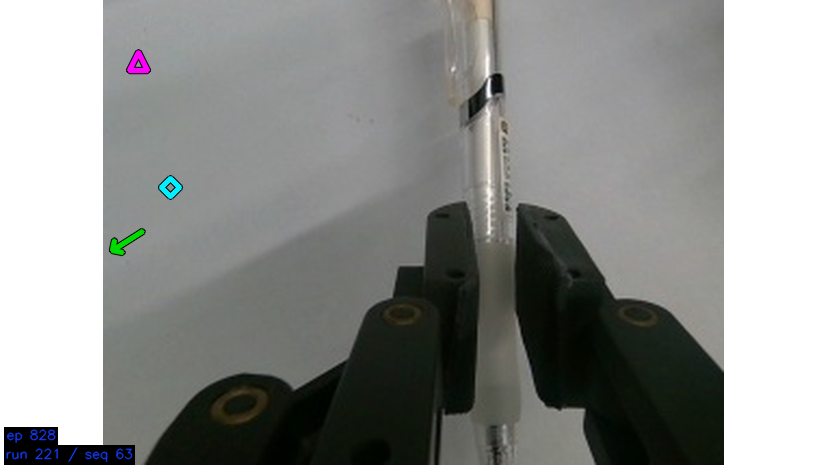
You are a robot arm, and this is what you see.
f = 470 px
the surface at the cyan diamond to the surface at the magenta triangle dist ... 3.3 cm.
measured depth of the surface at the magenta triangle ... 12.6 cm.
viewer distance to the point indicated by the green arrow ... 11.6 cm.
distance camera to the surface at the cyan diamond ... 12.2 cm.
